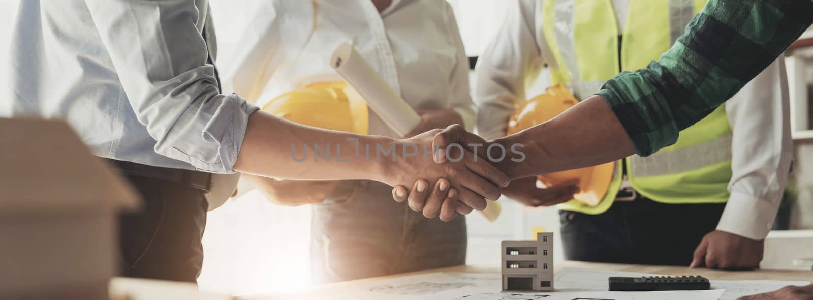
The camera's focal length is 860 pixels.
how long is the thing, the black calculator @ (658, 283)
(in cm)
13.9 centimetres.
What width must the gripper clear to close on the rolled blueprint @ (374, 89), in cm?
About 4.9 centimetres.
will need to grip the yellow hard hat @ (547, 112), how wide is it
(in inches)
7.0 inches wide.
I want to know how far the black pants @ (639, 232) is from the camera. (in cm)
I'd estimate 180.5 centimetres.
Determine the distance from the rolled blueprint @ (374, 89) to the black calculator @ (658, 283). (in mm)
Looks like 636 millimetres.
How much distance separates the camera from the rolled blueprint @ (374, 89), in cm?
Maybe 158.3 centimetres.
